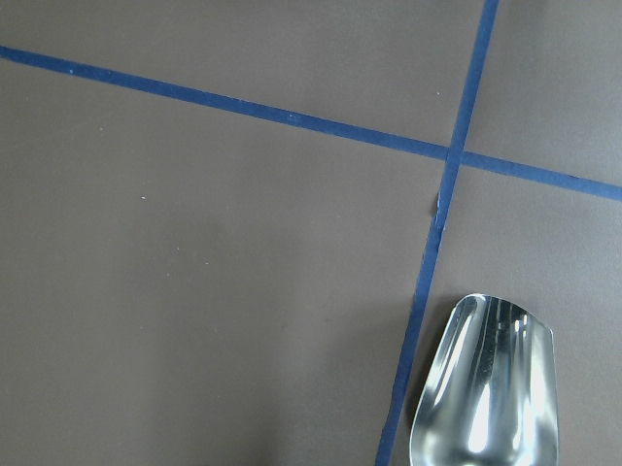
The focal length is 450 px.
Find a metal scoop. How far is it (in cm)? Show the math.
Pixel: (487, 410)
Opposite edges: (427, 380), (555, 380)
Apparent span = 555 - 427 = 128 px
Physical span ≈ 9.1 cm
Distance from the camera = focal length × physical span / apparent span = 450 × 9.1 / 128 = 32.0 cm
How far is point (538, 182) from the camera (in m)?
0.325
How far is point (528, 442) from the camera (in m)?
0.315
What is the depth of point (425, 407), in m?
0.320
